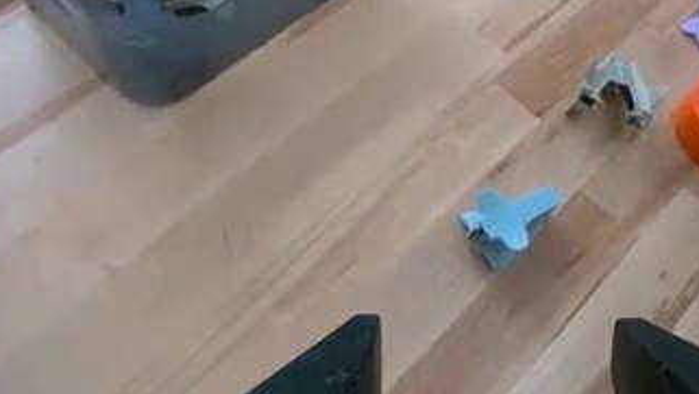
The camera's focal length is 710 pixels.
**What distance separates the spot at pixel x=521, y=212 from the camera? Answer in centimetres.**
35.8 centimetres

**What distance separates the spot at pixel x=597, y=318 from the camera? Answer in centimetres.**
36.0 centimetres

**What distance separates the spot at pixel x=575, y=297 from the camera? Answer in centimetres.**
36.4 centimetres

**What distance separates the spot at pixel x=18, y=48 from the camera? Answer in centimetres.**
40.8 centimetres

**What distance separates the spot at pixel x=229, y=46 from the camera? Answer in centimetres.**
39.6 centimetres

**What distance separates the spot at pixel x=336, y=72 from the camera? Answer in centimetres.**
41.6 centimetres

